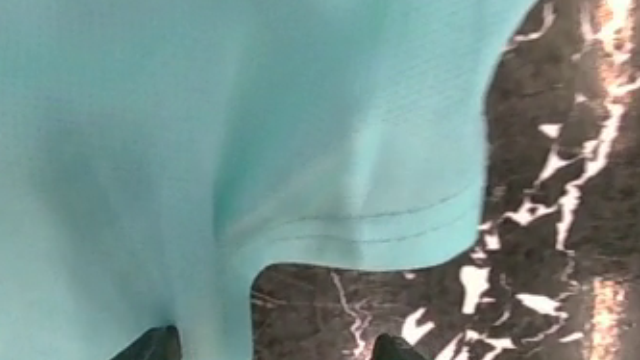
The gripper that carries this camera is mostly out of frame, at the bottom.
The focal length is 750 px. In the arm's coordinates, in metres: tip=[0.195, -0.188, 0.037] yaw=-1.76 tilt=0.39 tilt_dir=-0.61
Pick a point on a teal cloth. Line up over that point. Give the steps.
Teal cloth: at (49, 62)
Spot straight below the gripper: (260, 293)
Offset right in the image ≈ -0.039 m
Offset up in the image ≈ 0.053 m
Image right, in the arm's axes = (cos(yaw), sin(yaw)) = (cos(-1.76), sin(-1.76)) = (-0.188, -0.982)
Image up, in the arm's axes = (-sin(yaw), cos(yaw)) = (0.982, -0.188)
Move = offset right * image right + offset up * image up = -0.039 * (-0.188, -0.982) + 0.053 * (0.982, -0.188) = (0.059, 0.028) m
Target = tip + move = (0.195, -0.188) + (0.059, 0.028) = (0.254, -0.160) m
Length of the move = sqrt(0.059^2 + 0.028^2) = 0.065 m
Lined up before the move (within 0.02 m)? 0.065 >= 0.02, so no
